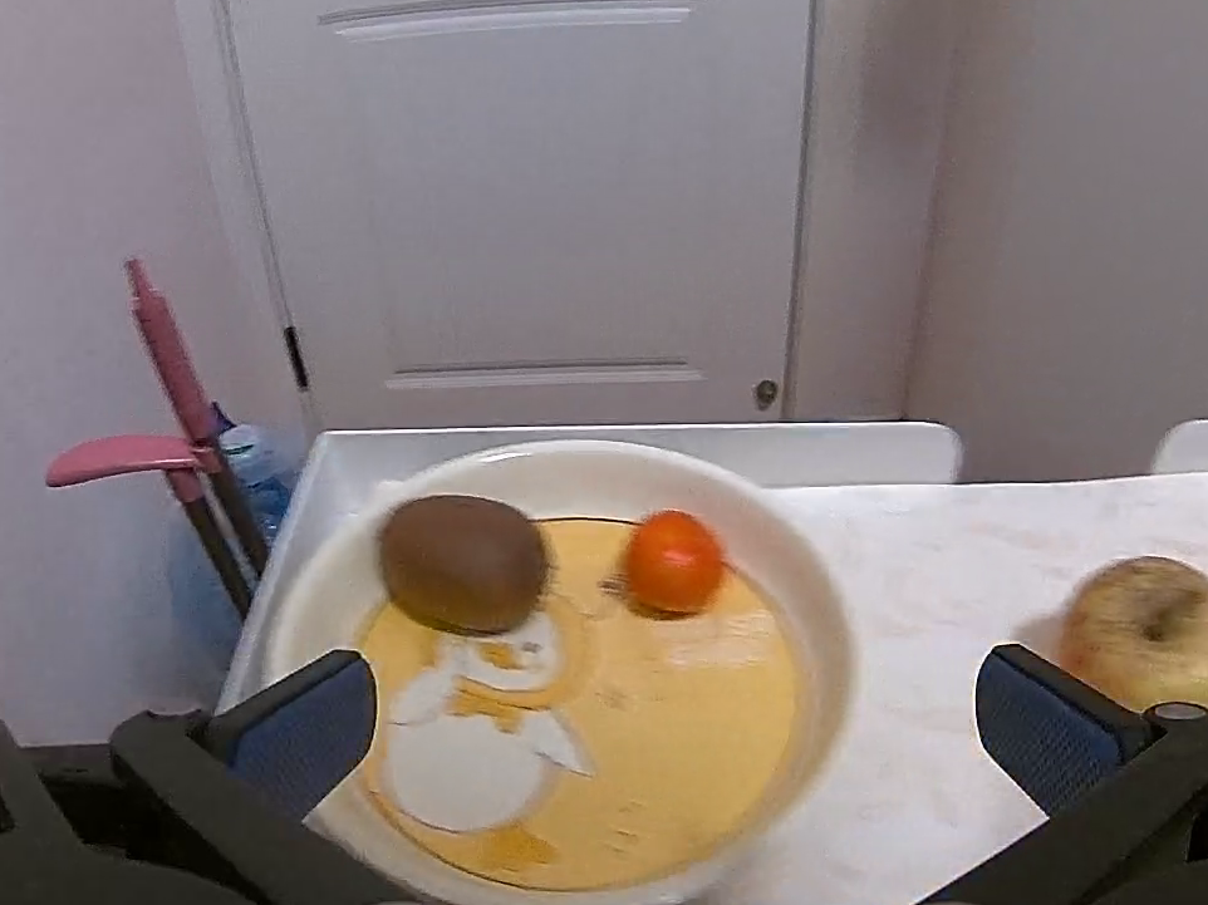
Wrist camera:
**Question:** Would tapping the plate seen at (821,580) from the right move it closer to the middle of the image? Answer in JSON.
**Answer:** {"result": "yes"}

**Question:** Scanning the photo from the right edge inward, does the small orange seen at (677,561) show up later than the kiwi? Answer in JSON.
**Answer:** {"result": "no"}

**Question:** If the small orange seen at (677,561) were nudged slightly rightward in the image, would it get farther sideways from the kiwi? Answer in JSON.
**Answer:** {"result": "yes"}

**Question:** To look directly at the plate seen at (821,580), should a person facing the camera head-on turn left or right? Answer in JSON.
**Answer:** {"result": "left"}

